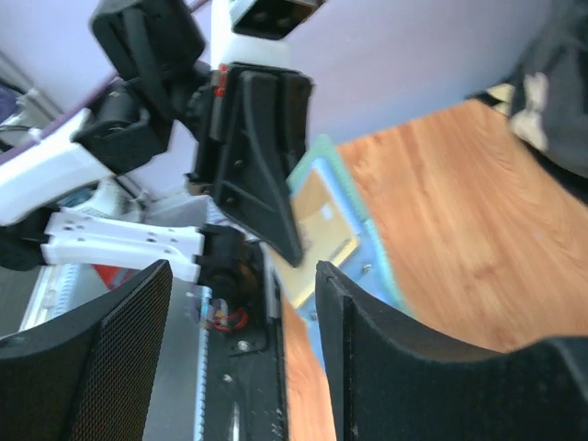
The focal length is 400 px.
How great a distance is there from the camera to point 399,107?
0.747 metres

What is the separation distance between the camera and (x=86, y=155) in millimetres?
356

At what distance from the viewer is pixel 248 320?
0.602m

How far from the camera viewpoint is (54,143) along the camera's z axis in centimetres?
35.6

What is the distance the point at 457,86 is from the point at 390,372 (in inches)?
29.85

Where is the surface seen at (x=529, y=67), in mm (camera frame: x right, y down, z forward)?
(318, -208, 561)

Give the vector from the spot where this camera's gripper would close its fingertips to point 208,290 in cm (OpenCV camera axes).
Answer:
(-13.0, 10.3, 52.6)

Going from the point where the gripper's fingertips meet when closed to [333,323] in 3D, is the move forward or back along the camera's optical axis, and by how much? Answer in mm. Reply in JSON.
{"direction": "back", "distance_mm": 33}

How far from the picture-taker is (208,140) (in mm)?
268

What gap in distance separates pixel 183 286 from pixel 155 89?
1.544 feet

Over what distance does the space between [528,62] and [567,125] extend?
156 millimetres

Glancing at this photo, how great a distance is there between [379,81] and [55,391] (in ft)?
2.370

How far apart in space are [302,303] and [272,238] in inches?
1.85

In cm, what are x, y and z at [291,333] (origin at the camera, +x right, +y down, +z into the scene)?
(-0.4, 16.3, 57.5)

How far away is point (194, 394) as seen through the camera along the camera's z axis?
571 millimetres

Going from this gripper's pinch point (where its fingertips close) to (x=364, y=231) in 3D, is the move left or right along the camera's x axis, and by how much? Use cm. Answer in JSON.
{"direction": "right", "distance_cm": 5.5}

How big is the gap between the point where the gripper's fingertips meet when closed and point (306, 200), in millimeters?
99

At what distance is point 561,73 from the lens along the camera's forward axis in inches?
18.29

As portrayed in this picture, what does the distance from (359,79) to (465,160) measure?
22.3 cm

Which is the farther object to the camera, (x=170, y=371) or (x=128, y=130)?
(x=170, y=371)

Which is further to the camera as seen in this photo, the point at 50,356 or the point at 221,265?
the point at 221,265

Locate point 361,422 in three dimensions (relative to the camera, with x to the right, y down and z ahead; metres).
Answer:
(0.014, 0.043, 0.086)

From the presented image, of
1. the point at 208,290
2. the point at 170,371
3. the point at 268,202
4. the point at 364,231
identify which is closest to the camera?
the point at 364,231

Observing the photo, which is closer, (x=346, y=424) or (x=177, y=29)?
(x=346, y=424)

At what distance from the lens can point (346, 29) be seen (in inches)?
24.84

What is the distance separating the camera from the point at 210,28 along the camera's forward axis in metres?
0.603

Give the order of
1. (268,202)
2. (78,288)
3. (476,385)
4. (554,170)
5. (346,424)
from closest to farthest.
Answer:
(476,385) < (346,424) < (268,202) < (554,170) < (78,288)
